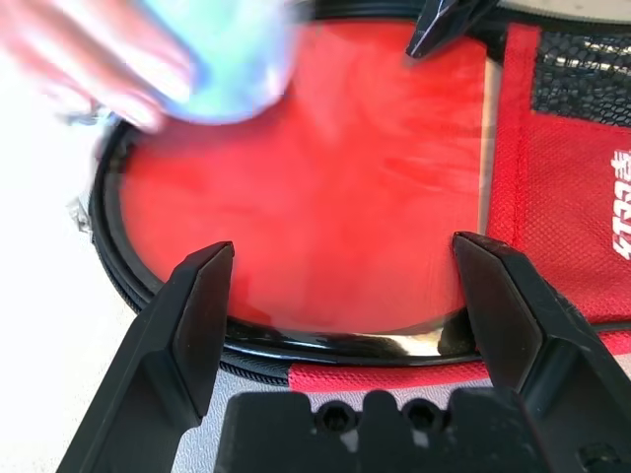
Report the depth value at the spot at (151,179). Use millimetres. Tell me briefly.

The distance between the lens and the spot at (151,179) is 154 mm.

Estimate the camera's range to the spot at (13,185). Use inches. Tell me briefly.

The spot at (13,185) is at a depth of 6.7 in.

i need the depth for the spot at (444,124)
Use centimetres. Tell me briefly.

The z-distance from the camera to the spot at (444,124) is 15.2 cm.

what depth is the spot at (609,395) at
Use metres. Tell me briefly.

In this image, the depth of the spot at (609,395) is roughly 0.062 m.

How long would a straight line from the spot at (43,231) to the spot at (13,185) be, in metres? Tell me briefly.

As the crow flies, the spot at (43,231) to the spot at (13,185) is 0.033 m.

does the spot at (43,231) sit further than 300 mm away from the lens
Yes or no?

no

